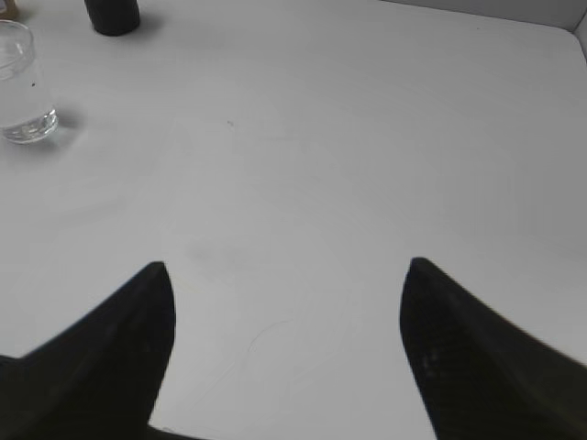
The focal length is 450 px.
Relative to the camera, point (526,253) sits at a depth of 39.6 cm.
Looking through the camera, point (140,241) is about 38.1 cm away.
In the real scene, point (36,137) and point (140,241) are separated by 16.3 cm, point to point.
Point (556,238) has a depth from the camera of 40.7 cm.
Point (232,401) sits 31.0 cm from the camera.
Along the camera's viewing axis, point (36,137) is 43.7 cm out.
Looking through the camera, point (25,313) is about 33.9 cm away.
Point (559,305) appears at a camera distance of 36.8 cm.
